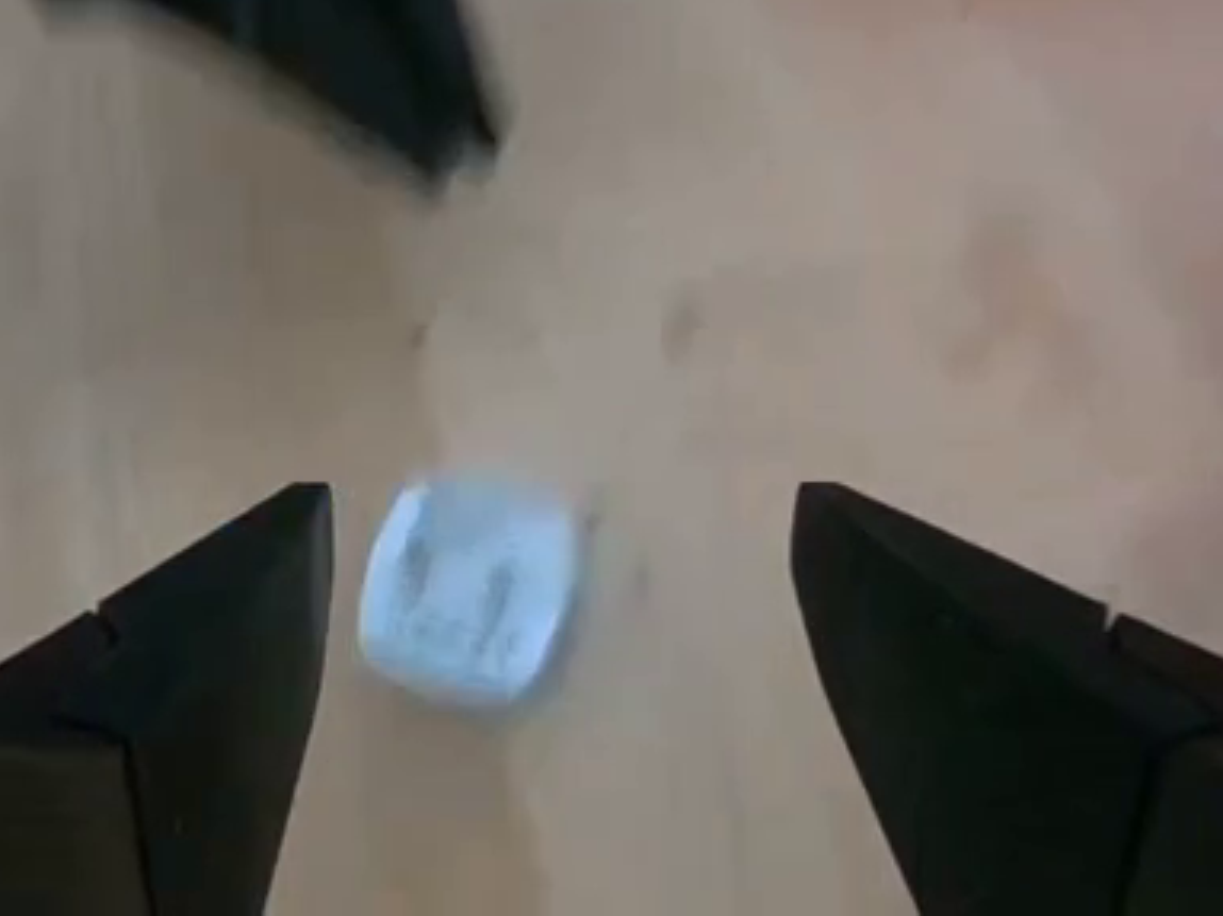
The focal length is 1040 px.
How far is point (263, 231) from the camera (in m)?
0.218
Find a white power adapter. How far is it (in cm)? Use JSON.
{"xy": [467, 601], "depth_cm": 14.9}
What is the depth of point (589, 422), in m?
0.194
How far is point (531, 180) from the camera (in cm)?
21.5
